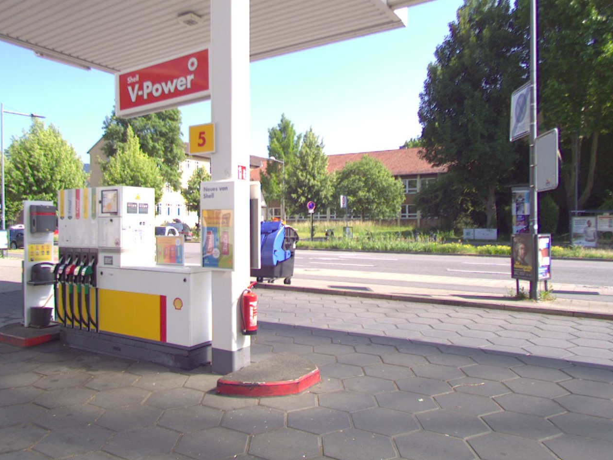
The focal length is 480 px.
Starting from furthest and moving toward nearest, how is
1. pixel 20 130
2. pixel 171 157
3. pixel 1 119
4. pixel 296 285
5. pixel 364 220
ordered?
pixel 171 157 > pixel 364 220 > pixel 20 130 > pixel 1 119 > pixel 296 285

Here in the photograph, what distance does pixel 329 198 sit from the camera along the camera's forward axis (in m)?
37.2

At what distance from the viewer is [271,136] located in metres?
59.9

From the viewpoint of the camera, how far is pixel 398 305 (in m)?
8.93

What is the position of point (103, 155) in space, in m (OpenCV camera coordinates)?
(-31.57, -11.19, 72.05)

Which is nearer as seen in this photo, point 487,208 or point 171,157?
point 487,208

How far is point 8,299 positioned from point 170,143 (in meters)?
58.4

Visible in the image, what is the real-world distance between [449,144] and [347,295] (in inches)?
1169

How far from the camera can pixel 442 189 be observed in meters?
47.4

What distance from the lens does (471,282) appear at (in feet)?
45.6

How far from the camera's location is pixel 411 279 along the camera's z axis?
14801 mm

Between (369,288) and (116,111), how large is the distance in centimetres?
775

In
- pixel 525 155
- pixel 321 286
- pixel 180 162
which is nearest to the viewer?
pixel 321 286

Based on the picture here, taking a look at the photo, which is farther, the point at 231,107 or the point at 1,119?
the point at 1,119

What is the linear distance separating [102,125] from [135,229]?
210ft

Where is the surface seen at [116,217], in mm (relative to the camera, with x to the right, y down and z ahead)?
(-2162, -140, 5313)

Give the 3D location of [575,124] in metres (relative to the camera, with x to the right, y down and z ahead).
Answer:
(18.09, -6.99, 34.51)

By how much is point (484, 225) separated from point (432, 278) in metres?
30.9

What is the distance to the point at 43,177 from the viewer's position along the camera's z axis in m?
29.0

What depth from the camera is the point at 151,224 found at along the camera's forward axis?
18.7ft

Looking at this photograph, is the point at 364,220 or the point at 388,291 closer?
the point at 388,291

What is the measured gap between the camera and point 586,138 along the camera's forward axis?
42713 millimetres

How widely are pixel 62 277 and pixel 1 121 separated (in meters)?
21.1
